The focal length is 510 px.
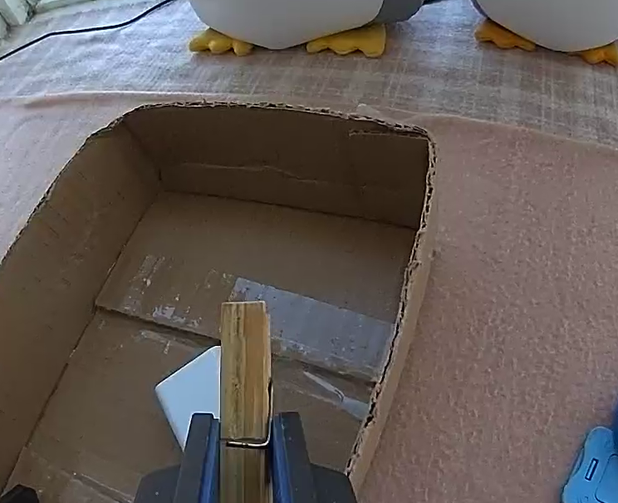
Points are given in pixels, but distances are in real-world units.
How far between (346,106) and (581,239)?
158 mm

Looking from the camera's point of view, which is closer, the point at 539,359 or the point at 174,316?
the point at 539,359

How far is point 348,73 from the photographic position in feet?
1.070

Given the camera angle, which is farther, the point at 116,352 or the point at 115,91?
the point at 115,91

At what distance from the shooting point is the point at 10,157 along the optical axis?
35.9 cm

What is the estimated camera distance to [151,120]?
0.245 m

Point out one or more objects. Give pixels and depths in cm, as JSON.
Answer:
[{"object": "wooden clothespin", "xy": [243, 409], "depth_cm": 11.5}]

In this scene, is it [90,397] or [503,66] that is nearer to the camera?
[90,397]

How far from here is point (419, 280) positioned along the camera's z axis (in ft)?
0.553

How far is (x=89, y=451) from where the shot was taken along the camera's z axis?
0.206m

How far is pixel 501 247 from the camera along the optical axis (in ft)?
0.759

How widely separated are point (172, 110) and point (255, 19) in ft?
0.458

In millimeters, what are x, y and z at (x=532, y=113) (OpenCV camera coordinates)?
(134, -83, 278)

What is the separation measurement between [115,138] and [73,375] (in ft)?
0.407

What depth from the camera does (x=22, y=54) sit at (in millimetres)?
478

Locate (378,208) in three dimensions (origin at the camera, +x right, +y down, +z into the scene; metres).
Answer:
(0.032, -0.020, 0.235)

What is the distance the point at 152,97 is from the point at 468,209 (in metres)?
0.237

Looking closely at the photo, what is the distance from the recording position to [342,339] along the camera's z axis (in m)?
0.213
